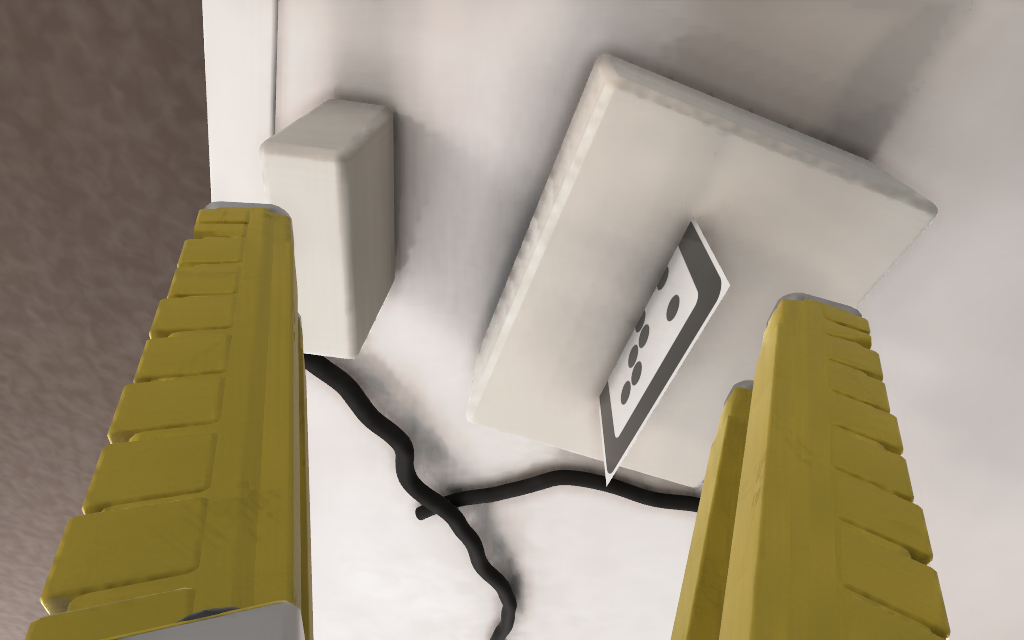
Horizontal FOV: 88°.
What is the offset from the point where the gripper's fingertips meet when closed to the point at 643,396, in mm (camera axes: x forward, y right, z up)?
(49, 44, -29)

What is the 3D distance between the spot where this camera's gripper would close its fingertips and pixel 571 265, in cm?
6.9

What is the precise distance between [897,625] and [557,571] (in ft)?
1.32

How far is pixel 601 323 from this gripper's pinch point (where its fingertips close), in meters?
0.09

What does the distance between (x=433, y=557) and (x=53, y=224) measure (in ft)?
3.98

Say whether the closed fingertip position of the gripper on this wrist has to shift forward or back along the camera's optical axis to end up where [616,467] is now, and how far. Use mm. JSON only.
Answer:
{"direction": "forward", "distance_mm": 57}

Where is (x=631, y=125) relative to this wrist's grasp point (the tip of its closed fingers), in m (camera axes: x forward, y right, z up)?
(0.032, 0.036, 0.064)

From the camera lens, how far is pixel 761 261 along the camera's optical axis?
204 mm

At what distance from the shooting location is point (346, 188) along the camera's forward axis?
7.25 inches

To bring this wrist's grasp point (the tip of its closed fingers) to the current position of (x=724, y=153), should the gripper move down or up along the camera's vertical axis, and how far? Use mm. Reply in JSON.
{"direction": "up", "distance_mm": 56}

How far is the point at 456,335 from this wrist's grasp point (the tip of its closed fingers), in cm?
16.0

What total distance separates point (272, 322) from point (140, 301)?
1.40 m

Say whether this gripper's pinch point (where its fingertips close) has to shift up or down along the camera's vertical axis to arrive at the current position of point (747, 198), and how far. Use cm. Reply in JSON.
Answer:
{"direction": "up", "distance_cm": 4.3}

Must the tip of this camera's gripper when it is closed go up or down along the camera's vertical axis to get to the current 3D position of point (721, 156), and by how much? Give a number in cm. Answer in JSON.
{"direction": "up", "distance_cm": 5.5}

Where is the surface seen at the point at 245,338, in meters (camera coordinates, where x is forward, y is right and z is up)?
(0.089, -0.045, -0.003)

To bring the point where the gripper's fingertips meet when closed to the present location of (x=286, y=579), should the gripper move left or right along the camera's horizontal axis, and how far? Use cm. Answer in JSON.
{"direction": "left", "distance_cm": 2.9}

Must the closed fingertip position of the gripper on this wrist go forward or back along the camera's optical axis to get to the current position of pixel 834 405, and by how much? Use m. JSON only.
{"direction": "back", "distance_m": 0.049}

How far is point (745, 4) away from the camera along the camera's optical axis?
0.20 m

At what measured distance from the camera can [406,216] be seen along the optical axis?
0.26 m

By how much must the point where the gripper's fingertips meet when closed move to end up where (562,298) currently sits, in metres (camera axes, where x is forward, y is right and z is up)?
(0.072, 0.017, 0.008)
